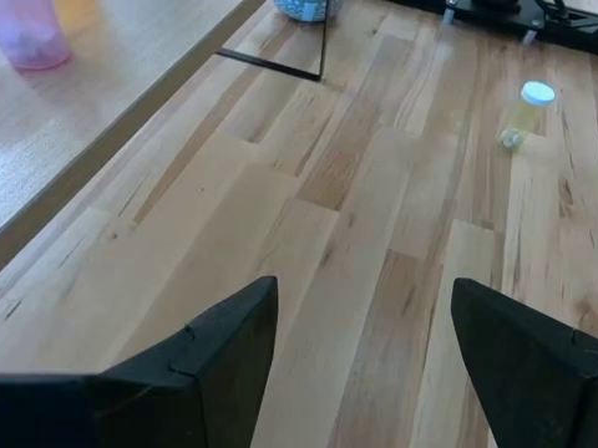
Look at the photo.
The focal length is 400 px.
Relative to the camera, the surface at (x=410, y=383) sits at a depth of twenty-four centimetres.
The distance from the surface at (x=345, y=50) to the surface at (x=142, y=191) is twenty-eight centimetres.
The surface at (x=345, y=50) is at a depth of forty-six centimetres.
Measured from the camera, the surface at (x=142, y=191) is thirty-three centimetres away.
